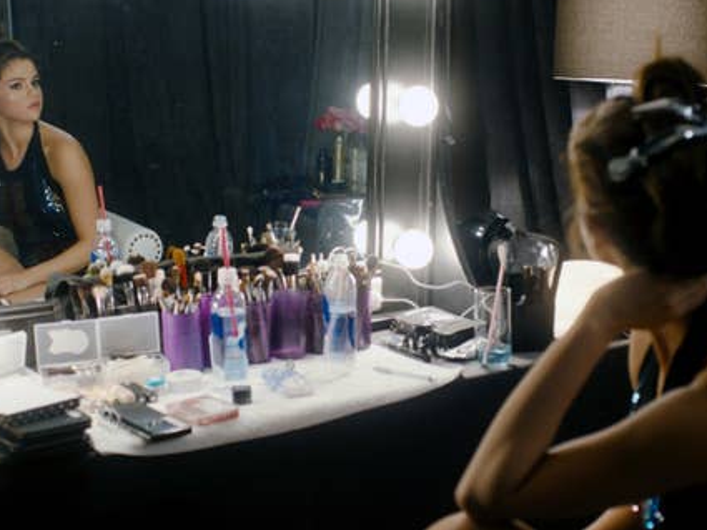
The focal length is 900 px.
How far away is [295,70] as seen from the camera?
2026mm

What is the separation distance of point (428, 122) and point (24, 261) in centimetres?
99

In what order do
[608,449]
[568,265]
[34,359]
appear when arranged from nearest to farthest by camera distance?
[608,449], [34,359], [568,265]

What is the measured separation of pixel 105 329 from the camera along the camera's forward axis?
175cm

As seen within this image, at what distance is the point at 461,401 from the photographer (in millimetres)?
1819

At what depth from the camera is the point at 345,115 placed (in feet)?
6.98

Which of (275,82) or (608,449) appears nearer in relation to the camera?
(608,449)

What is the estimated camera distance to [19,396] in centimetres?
148

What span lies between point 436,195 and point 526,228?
28 cm

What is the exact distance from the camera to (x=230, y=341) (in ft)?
5.83

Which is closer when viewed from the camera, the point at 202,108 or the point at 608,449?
the point at 608,449

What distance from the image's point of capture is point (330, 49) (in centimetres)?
207

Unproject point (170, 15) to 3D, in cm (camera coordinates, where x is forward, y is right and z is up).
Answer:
(185, -37, 50)

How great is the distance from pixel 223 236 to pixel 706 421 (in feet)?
3.93

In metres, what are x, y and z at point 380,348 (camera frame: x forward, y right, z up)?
(2.01, 0.06, -0.19)

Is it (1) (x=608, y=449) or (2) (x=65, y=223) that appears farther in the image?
(2) (x=65, y=223)

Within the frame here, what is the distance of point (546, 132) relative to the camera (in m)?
2.33

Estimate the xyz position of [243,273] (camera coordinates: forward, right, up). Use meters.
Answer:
(1.95, -0.23, -0.02)

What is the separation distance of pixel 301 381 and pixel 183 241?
422 mm

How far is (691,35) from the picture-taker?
2005 mm

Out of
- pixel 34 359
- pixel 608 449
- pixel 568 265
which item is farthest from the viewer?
pixel 568 265

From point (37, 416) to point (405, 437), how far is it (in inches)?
27.6

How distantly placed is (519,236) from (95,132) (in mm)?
918
